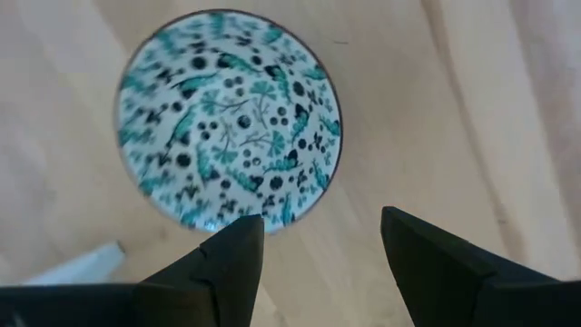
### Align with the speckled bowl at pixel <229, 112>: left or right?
left

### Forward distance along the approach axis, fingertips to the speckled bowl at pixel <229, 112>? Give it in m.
0.115

